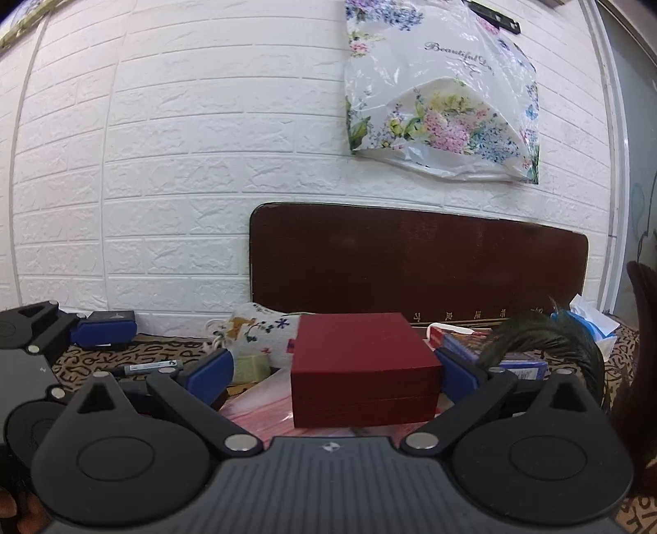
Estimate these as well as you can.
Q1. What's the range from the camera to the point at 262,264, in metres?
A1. 0.508 m

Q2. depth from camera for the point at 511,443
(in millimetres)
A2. 50 mm

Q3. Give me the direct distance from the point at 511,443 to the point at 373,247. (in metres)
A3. 0.482 m

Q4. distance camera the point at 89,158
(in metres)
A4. 0.413 m

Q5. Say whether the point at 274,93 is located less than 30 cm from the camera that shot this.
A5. no

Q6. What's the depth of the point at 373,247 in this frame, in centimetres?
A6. 52.2 cm

